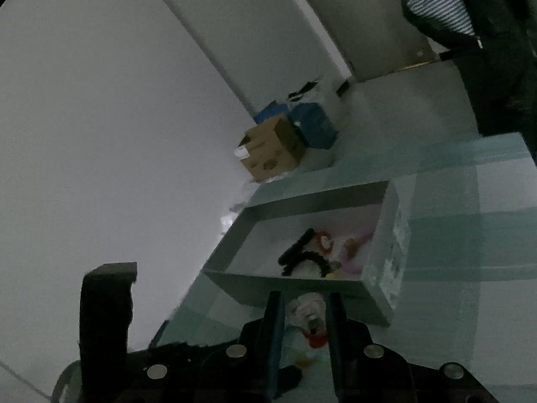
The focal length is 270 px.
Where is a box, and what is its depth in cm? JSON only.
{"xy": [271, 149], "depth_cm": 110.2}
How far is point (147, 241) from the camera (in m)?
0.89
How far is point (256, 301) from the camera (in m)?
0.24
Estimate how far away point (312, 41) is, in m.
1.77
